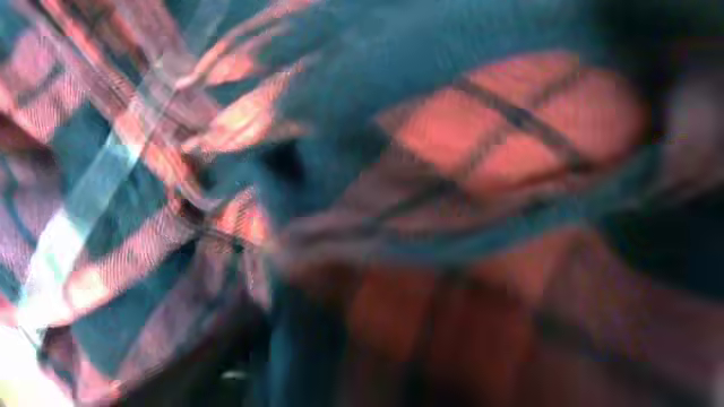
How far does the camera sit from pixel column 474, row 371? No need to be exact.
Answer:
It's roughly 3 in from the lens.
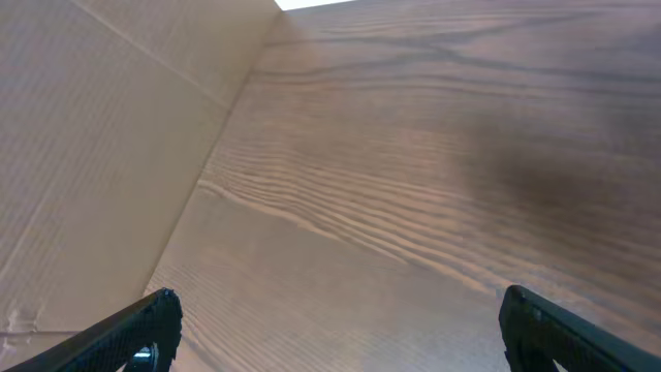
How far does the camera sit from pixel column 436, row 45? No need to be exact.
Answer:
It's roughly 16 in from the lens.
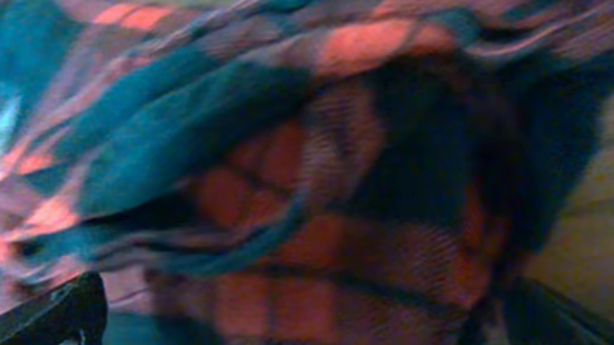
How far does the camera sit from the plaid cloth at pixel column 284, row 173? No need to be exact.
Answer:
It's roughly 3 in from the lens.
